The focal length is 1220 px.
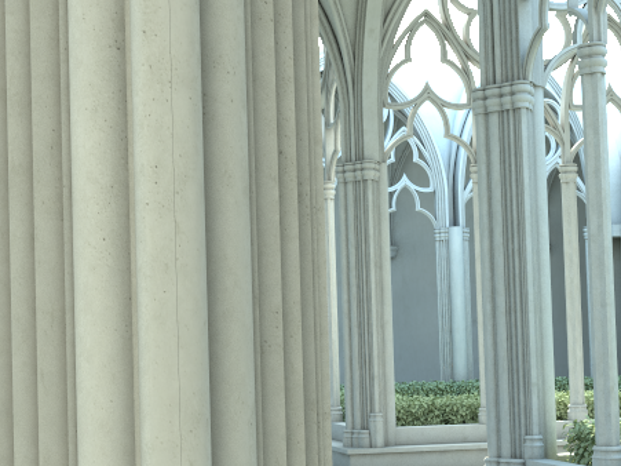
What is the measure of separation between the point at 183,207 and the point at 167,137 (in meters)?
0.12

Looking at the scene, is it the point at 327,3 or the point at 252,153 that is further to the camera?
the point at 327,3

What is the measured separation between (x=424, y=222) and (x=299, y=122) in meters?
27.7

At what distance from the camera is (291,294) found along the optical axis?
236cm

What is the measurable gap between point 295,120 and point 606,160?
817 cm

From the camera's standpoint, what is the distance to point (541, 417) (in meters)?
11.4

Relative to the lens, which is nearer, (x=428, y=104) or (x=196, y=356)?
(x=196, y=356)

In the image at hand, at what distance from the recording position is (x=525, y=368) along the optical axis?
11405mm

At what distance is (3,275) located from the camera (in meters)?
2.27

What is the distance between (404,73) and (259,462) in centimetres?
2567

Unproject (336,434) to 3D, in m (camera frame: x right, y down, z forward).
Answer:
(0.37, 2.84, 17.18)

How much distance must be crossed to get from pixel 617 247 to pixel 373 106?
1214 cm

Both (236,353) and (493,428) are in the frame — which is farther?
(493,428)

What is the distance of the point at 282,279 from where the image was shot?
2.36 metres

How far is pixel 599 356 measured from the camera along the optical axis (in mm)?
10054

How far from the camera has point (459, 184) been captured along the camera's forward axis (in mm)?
25676

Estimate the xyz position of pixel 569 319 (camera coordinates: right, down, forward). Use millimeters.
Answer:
(3493, 1178, 16900)

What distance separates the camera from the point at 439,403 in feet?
55.6

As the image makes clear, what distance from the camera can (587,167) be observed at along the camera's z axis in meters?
10.2

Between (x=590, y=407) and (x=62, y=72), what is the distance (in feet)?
52.0

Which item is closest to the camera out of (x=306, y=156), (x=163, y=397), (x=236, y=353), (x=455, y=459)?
(x=163, y=397)

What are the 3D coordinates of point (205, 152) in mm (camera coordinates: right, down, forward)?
(-190, -145, 2212)

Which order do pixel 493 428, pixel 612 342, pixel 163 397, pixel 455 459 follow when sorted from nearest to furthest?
1. pixel 163 397
2. pixel 612 342
3. pixel 493 428
4. pixel 455 459
